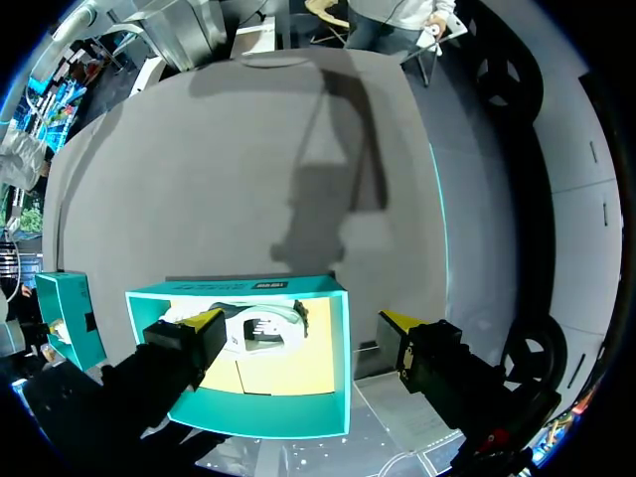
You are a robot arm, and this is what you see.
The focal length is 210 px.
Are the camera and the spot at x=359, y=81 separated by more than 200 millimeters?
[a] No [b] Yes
b
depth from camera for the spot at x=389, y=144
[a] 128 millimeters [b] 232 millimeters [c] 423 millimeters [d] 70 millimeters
c
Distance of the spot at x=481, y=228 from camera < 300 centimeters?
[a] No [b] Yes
b
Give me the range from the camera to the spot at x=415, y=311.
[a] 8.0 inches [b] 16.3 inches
b
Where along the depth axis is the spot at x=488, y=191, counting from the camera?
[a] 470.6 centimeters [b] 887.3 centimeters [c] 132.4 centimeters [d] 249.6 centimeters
c
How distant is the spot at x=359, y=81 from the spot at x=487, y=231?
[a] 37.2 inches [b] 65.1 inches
b
